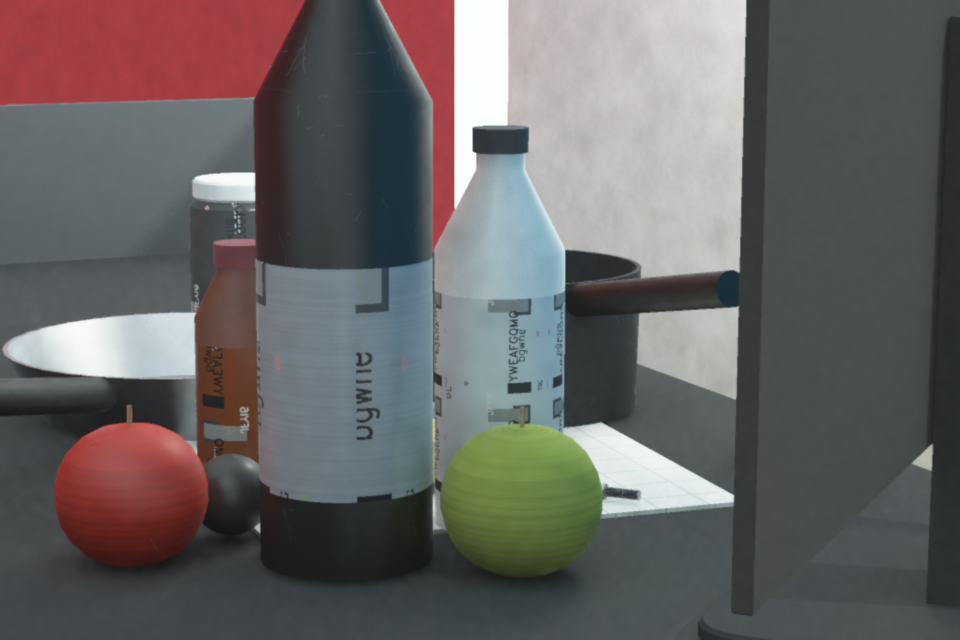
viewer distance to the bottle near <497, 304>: 108.2 centimetres
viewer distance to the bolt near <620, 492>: 117.5 centimetres
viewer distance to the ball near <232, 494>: 108.6 centimetres
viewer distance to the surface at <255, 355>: 118.5 centimetres
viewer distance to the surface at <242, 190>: 152.9 centimetres
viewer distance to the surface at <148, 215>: 212.0 centimetres
